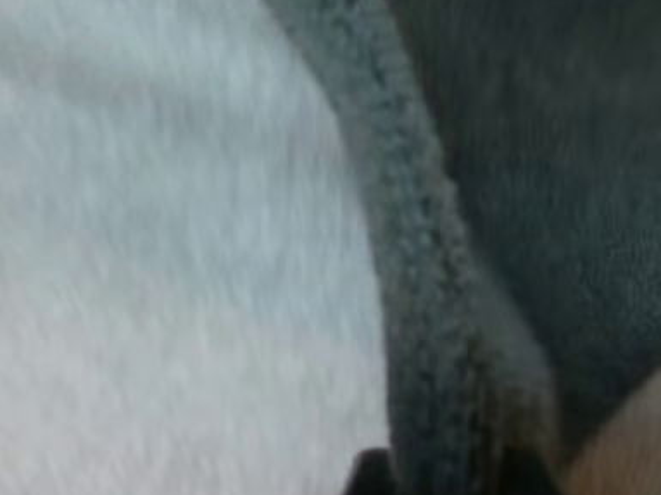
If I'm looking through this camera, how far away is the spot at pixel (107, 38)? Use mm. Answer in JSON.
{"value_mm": 273}

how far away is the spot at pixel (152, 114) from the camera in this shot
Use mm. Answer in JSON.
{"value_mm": 271}

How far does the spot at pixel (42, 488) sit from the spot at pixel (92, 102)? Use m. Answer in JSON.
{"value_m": 0.097}

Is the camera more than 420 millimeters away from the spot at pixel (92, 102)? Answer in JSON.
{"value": false}

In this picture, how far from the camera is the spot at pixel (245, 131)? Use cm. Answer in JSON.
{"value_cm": 26.9}

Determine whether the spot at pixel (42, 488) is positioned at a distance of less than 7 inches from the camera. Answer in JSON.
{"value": false}

